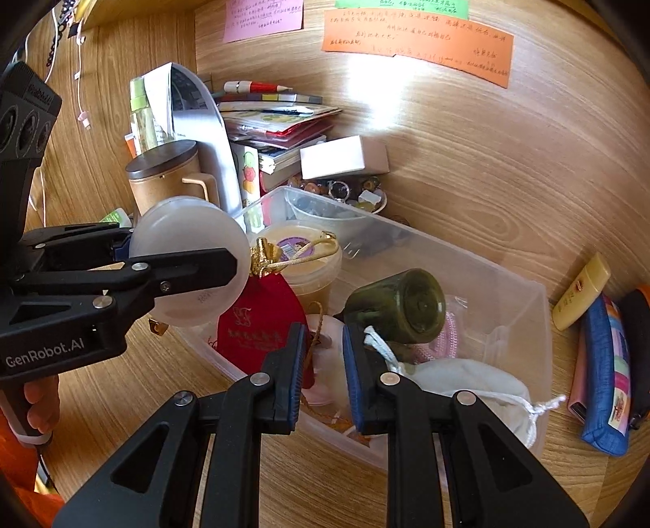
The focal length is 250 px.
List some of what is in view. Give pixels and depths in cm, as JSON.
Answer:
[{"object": "red pouch", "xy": [260, 325], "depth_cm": 12.8}, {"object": "small pale seashell", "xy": [321, 358], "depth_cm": 12.8}, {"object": "green jar", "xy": [406, 300], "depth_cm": 12.0}, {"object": "white drawstring bag", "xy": [466, 382], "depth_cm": 9.1}, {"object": "yellow tub", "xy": [308, 252], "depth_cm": 17.3}, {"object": "bin", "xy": [466, 260], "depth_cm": 16.9}]

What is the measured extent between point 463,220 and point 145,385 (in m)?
0.361

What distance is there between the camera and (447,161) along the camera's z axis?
0.228 meters

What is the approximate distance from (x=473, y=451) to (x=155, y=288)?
11.6 centimetres

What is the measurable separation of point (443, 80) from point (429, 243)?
172mm

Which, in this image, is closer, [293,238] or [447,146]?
[293,238]

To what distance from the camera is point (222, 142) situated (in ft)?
0.697

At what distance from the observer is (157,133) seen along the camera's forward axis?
0.808 ft

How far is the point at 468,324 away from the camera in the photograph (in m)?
0.198

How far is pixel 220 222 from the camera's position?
0.351ft

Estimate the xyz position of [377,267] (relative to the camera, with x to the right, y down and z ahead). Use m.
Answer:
(0.052, -0.003, 0.228)

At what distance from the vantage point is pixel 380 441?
3.64 inches

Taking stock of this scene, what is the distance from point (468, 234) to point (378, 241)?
0.450ft

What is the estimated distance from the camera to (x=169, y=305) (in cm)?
10.1

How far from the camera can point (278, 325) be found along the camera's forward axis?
0.127 m

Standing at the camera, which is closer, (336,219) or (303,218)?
(336,219)

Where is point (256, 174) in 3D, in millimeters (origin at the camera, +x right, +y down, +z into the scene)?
(-65, -97, 237)

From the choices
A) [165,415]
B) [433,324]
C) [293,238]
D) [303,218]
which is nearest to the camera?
[165,415]
